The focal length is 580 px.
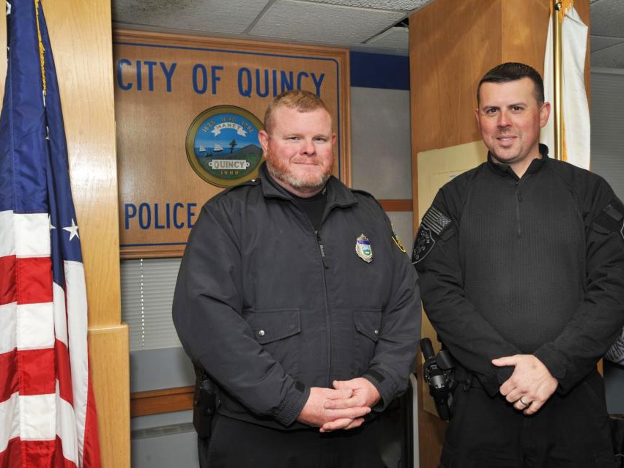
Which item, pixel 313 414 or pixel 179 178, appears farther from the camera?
pixel 179 178

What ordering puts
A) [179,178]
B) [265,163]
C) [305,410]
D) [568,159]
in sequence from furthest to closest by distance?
[179,178] → [568,159] → [265,163] → [305,410]

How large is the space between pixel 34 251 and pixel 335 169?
214cm

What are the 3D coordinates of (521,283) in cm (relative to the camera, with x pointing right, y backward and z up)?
(66, -181, -16)

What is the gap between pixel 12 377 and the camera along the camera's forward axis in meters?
1.72

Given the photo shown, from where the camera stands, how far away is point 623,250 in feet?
5.95

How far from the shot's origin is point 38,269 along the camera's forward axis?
1.75 metres

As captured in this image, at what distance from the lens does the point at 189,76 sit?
3.35 meters

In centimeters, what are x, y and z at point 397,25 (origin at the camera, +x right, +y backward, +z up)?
(47, -316, 114)

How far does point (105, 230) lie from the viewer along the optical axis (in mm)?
1966

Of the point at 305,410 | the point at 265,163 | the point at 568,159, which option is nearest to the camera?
the point at 305,410

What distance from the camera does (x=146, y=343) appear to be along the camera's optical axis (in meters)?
3.33

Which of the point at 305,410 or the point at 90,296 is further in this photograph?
the point at 90,296

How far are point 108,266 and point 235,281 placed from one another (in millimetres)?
569

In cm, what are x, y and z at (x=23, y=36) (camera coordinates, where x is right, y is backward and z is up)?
(-87, -177, 60)

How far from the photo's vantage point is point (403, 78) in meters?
3.81

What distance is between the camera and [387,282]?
5.96 feet

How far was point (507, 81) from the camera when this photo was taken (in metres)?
1.92

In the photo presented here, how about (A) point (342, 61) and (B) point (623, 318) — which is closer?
(B) point (623, 318)

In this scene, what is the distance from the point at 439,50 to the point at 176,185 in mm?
1613

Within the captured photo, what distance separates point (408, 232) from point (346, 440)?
89.0 inches

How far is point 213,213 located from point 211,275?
198 millimetres

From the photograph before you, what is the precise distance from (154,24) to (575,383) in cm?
266
